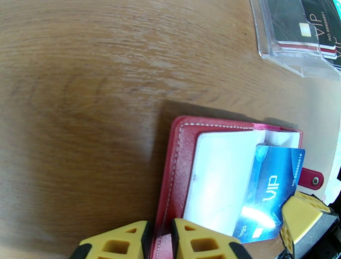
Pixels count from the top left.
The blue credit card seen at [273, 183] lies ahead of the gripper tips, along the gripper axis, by 2 cm.
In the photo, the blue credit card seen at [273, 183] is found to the right of the gripper.
